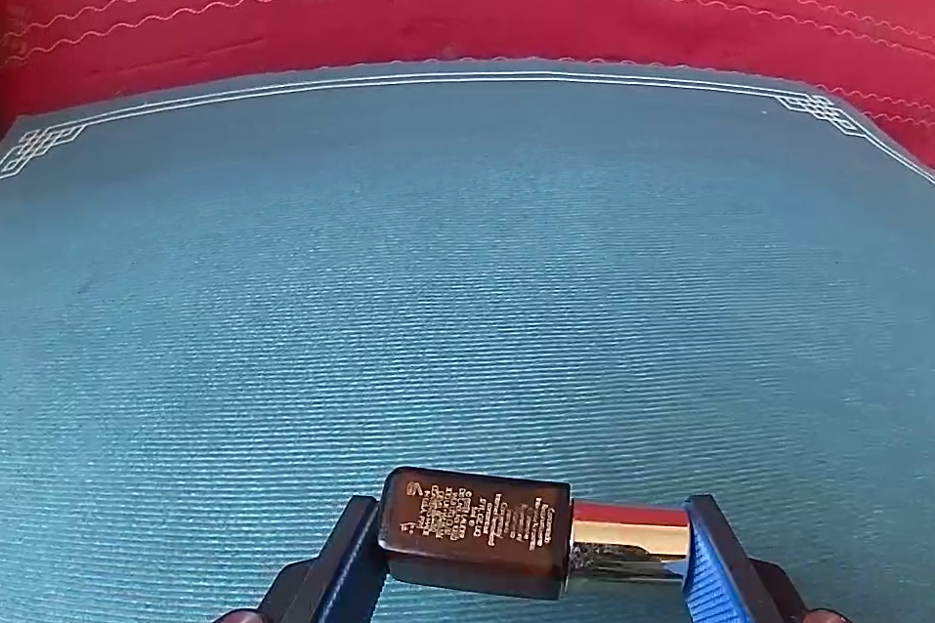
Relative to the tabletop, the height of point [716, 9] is 4.9 centimetres.
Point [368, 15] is 2.9 centimetres above the tabletop.
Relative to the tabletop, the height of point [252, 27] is 3.0 centimetres.
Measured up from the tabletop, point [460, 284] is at 0.0 centimetres.
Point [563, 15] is 2.7 centimetres above the tabletop.
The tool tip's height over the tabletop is 3.5 centimetres.
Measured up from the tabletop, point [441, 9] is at 3.2 centimetres.
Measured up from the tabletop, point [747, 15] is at 4.8 centimetres.
